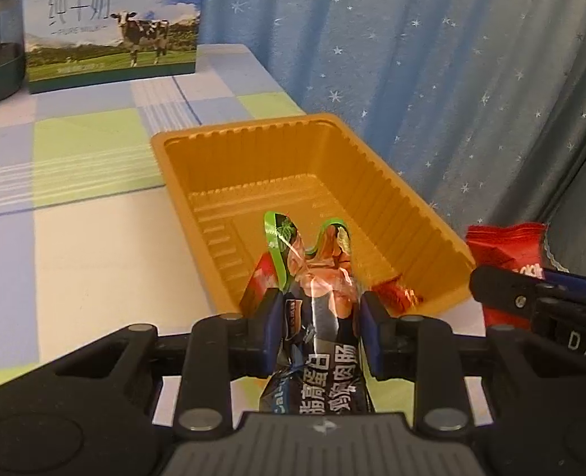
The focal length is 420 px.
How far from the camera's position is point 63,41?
19.26 inches

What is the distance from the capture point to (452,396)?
0.221 ft

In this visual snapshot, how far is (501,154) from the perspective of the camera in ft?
3.370

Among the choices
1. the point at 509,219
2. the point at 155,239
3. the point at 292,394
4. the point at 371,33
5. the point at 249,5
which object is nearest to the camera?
the point at 292,394

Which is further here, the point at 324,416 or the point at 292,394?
the point at 292,394

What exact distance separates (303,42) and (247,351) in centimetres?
84.1

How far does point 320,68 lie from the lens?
2.855ft

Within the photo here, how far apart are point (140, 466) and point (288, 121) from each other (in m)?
0.424

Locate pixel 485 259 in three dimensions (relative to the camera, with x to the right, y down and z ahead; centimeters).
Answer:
(9.5, 1.2, 19.3)

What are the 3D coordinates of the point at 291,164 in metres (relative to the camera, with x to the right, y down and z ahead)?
(-0.002, -0.082, 0.469)

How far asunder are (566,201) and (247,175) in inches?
43.17

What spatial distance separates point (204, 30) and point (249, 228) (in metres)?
0.535

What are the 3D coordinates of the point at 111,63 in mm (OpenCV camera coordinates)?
(-277, -253, 550)

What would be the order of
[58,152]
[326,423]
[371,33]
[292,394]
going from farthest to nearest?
1. [371,33]
2. [58,152]
3. [292,394]
4. [326,423]

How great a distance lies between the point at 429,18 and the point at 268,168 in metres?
0.673

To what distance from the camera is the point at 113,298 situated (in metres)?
0.324

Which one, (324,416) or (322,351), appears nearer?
(324,416)

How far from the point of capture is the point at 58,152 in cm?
43.4

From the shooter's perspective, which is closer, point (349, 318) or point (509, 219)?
point (349, 318)

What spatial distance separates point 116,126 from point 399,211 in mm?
361

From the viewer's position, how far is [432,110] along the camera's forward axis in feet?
3.433

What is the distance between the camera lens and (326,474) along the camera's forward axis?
0.171 ft

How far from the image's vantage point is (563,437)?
1.98 inches
